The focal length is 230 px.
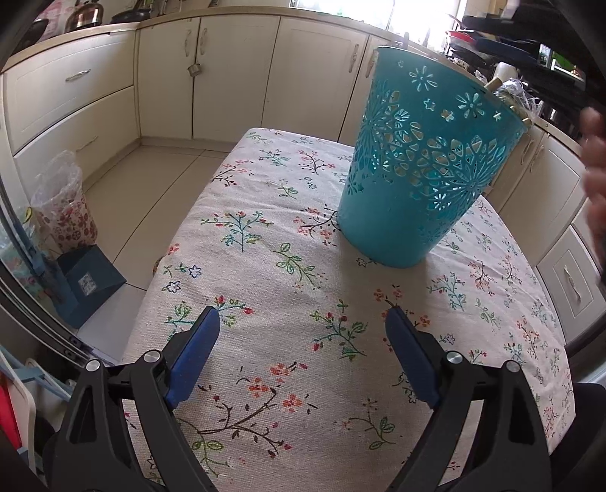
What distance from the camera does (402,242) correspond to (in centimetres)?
17.1

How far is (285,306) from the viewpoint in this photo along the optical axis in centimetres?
14.7

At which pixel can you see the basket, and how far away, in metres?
(424, 170), 0.124 metres

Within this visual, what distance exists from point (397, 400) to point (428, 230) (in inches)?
4.81

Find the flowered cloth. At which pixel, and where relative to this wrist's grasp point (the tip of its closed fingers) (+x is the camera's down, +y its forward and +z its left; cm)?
(265, 265), offset (-2.1, 3.5, 2.6)

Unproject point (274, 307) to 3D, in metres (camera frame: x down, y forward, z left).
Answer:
(0.039, 0.144, 0.018)

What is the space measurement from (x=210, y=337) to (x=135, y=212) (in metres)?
0.897

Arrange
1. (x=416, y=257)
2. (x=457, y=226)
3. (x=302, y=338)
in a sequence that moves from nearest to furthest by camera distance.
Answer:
(x=302, y=338) < (x=416, y=257) < (x=457, y=226)

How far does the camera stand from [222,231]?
17.7cm

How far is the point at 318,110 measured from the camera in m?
0.923

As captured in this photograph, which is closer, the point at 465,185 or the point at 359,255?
the point at 465,185

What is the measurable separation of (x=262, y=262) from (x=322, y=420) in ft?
0.373

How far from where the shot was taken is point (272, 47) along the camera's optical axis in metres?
0.711

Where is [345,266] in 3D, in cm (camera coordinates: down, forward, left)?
(1.6, 18.3, -3.4)

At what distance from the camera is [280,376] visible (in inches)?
4.52

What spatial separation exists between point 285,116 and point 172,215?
661 mm

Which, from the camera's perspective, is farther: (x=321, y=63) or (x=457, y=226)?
(x=321, y=63)

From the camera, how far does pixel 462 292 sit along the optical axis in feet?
0.622

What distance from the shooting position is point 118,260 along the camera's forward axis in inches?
23.20
